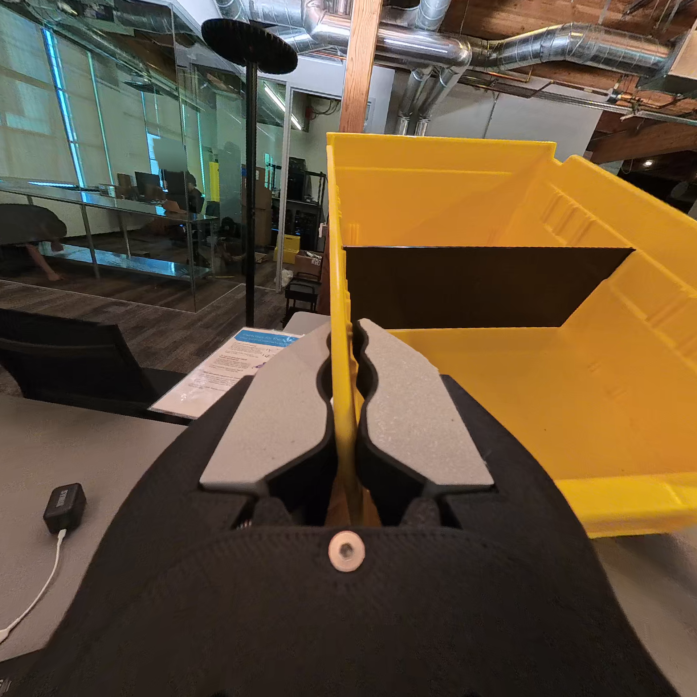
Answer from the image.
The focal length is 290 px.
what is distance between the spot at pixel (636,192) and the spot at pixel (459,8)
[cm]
422
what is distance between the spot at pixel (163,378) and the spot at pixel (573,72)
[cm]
474
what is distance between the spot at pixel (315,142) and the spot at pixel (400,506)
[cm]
564
